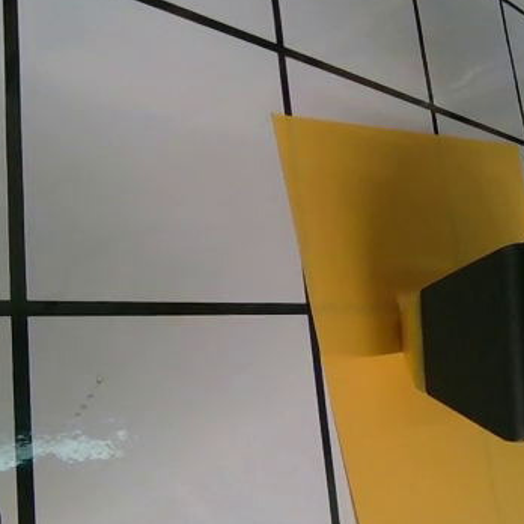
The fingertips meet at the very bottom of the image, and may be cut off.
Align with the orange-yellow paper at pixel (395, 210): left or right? The answer is right.
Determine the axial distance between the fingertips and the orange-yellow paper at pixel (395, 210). Something like 17.3 cm.
